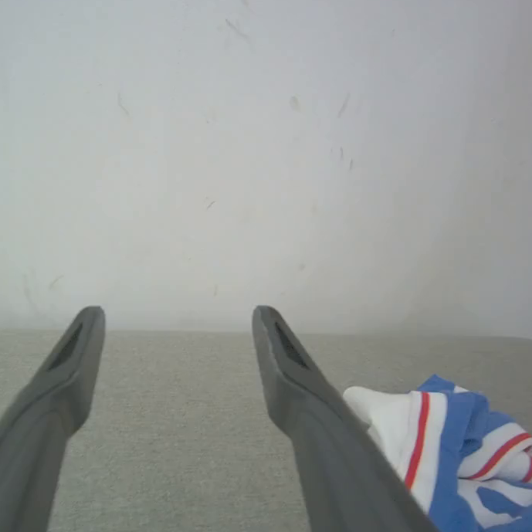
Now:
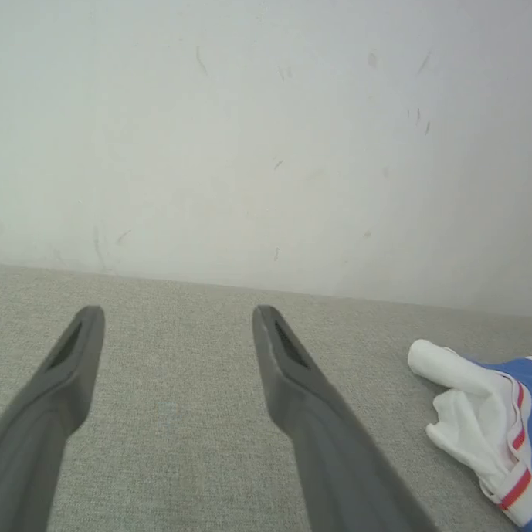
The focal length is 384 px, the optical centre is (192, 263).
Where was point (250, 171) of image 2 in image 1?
[183, 211]
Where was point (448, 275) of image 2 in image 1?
[379, 297]
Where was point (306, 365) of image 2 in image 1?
on the gripper
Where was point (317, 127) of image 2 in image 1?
[246, 166]
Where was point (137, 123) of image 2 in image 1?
[61, 168]
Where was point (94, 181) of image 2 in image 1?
[19, 229]
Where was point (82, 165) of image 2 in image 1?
[4, 213]
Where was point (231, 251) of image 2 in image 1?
[170, 289]
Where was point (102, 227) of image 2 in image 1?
[31, 274]
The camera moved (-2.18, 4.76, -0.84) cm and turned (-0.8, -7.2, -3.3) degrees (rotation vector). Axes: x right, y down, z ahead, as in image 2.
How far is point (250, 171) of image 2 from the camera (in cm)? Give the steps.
Match in image 1: (183, 211)
Lens distortion: small
Without the rotation = (183, 211) rotated by (0.8, 7.2, 3.3) degrees = (235, 206)
Disparity in y = 206 - 171 = 35 px
Pixels from centre = 206 - 263 = -57 px
Depth = (focal length * move down - pixels from centre * move ahead) / disparity = (384 * 4.76 - (-57) * (-0.84)) / 35 = (1827.84 - 47.88) / 35 = 1779.96 / 35 = 50.9 cm
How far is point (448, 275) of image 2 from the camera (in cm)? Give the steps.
Match in image 1: (379, 297)
Lens distortion: small
Without the rotation = (379, 297) rotated by (0.8, 7.2, 3.3) degrees = (440, 307)
Disparity in y = 307 - 275 = 32 px
Pixels from centre = 307 - 263 = 44 px
Depth = (focal length * move down - pixels from centre * move ahead) / disparity = (384 * 4.76 - 44 * (-0.84)) / 32 = (1827.84 - (-36.96)) / 32 = 1864.8 / 32 = 58.3 cm
